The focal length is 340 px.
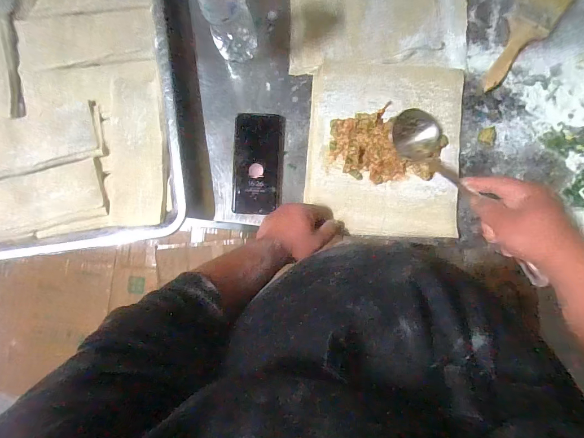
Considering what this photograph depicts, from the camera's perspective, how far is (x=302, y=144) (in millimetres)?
561

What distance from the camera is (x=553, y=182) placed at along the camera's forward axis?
0.56 meters

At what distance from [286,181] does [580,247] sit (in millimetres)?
381

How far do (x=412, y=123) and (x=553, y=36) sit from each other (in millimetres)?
280

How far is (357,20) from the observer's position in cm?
55.8

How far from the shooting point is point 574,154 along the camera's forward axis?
1.796 feet

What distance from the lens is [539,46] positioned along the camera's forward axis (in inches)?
21.52

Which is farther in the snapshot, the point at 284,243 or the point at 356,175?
the point at 356,175

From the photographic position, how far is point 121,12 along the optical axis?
1.804ft

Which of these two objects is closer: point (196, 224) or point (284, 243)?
point (284, 243)

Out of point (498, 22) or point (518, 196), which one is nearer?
point (518, 196)

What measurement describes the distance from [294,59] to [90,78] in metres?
0.34

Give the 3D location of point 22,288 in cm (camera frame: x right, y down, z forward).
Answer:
(-94.3, 24.2, 118.7)

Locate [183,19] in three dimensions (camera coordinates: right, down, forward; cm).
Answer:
(-17.5, -32.1, 54.5)

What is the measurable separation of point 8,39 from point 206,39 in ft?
1.12

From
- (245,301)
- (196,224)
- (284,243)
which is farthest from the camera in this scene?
(196,224)

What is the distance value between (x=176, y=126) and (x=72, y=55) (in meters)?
0.23

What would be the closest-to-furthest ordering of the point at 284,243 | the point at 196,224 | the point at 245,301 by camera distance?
the point at 245,301 < the point at 284,243 < the point at 196,224

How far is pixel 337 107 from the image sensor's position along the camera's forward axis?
552 mm

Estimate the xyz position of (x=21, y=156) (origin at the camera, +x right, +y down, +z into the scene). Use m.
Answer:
(-0.426, -0.098, 0.532)

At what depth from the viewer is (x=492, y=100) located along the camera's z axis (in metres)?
0.56

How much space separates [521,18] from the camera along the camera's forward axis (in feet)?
1.82

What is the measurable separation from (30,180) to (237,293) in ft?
1.35
